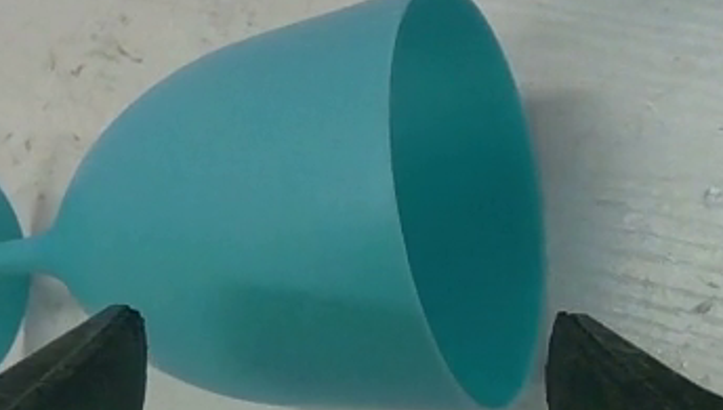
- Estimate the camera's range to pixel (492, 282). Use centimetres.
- 20.3 cm
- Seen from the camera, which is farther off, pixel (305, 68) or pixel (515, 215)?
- pixel (515, 215)
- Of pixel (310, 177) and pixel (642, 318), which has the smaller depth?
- pixel (310, 177)
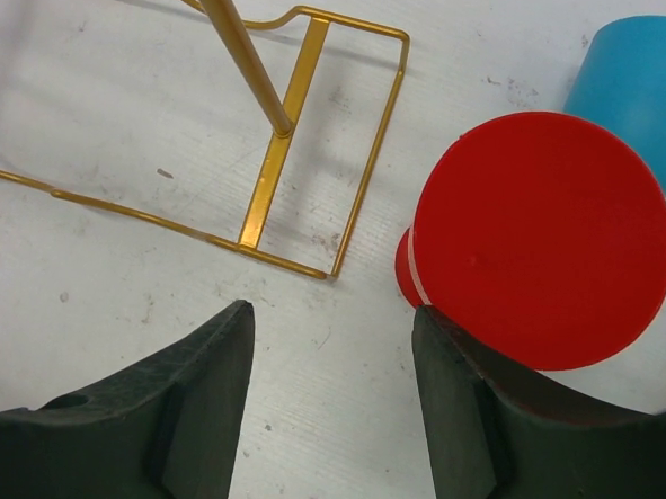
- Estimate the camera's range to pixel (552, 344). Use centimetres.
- 15.0 cm
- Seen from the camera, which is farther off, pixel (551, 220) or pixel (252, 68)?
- pixel (252, 68)
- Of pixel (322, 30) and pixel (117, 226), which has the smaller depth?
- pixel (322, 30)
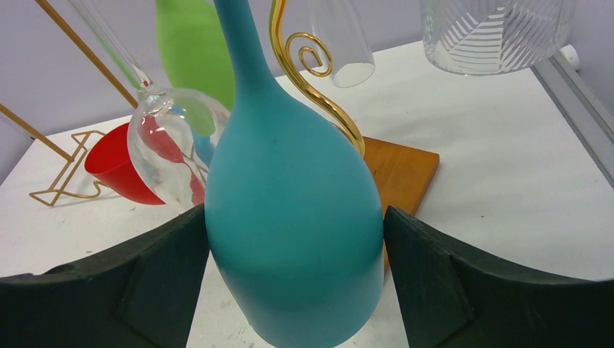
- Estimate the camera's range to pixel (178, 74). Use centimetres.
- 24.0 cm
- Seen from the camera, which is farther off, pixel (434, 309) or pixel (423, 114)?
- pixel (423, 114)
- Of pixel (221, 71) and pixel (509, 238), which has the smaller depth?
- pixel (221, 71)
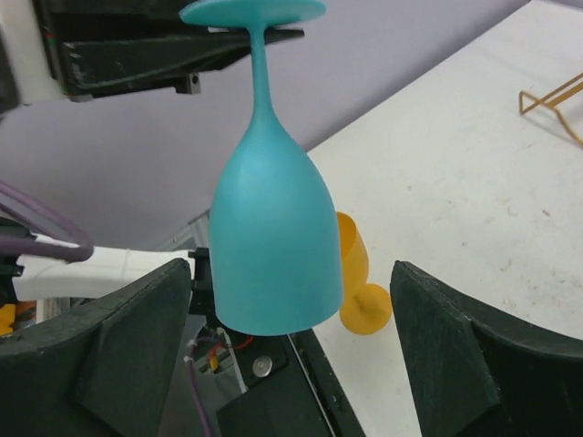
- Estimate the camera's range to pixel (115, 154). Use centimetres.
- 67.5 cm
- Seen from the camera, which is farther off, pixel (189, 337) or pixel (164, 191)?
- pixel (164, 191)
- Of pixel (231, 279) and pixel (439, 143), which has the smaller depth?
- pixel (231, 279)
